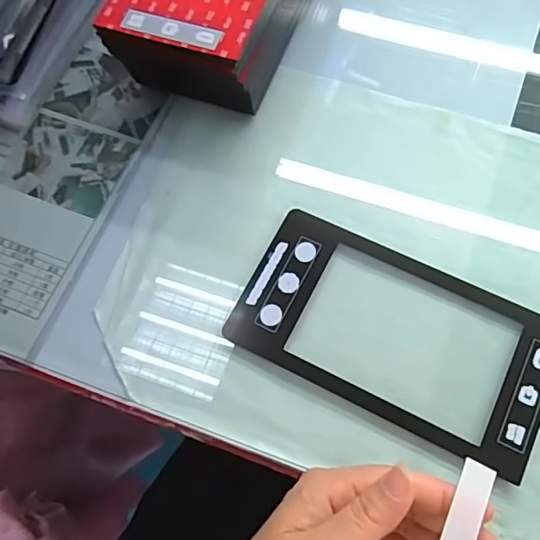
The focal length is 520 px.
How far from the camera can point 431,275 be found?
13.19 inches

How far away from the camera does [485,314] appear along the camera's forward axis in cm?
31.8

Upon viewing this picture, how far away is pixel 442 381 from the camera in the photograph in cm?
31.1

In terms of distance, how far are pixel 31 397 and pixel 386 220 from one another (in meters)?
0.448

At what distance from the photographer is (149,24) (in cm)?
34.0

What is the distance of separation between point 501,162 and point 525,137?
31 mm

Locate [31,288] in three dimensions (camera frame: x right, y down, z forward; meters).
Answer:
(-0.159, 0.011, 0.377)

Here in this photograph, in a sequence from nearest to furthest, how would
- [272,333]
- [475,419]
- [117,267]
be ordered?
[475,419], [272,333], [117,267]

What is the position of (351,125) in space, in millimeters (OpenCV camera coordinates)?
(64, -111, 385)

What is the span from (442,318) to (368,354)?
53 mm

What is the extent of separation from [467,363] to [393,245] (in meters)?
0.091

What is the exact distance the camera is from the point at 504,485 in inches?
11.32

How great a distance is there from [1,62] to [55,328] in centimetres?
19.7

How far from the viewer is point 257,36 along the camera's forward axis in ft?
1.129

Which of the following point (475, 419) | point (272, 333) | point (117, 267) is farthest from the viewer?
point (117, 267)

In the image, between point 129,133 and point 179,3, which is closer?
point 179,3

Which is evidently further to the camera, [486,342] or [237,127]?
[237,127]

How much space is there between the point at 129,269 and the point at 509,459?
10.67 inches

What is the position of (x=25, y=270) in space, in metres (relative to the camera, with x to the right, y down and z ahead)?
(-0.165, -0.001, 0.382)

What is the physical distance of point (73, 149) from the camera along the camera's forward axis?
41.4 cm

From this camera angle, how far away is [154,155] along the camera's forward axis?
40.0 cm

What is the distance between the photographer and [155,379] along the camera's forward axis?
342 mm

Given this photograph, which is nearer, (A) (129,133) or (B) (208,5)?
(B) (208,5)
